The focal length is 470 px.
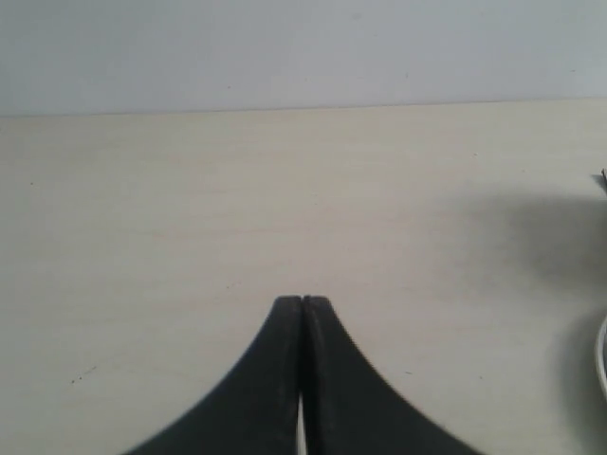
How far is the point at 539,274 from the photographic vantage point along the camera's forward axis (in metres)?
0.392

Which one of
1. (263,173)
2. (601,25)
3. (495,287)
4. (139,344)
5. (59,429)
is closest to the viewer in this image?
(59,429)

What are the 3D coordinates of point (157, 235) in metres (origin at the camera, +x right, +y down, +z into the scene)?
(-0.132, 0.027, 0.431)

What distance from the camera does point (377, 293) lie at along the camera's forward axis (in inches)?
14.64

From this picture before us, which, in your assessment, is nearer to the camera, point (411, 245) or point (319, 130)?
point (411, 245)

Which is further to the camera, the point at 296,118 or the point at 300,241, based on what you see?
the point at 296,118

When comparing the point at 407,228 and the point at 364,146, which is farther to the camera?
the point at 364,146

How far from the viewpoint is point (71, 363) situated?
1.040ft

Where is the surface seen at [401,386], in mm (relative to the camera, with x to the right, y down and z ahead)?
(65, 117, 304)

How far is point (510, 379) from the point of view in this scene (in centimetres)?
30.9

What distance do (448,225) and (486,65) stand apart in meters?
0.329

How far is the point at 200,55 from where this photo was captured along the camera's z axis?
0.611 meters

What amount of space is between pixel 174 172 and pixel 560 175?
430mm

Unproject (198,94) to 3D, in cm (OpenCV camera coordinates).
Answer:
(-14.2, -15.5, 64.5)

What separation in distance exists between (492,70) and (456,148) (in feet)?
0.570

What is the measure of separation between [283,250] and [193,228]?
0.300ft

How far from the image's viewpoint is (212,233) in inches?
17.03

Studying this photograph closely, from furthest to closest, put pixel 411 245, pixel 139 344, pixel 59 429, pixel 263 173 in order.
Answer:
pixel 263 173, pixel 411 245, pixel 139 344, pixel 59 429

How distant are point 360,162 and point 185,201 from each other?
20.5 centimetres

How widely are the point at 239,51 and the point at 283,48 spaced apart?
5.7 cm

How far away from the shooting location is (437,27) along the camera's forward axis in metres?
0.620

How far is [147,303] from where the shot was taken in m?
0.362

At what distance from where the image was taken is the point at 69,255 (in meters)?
0.406
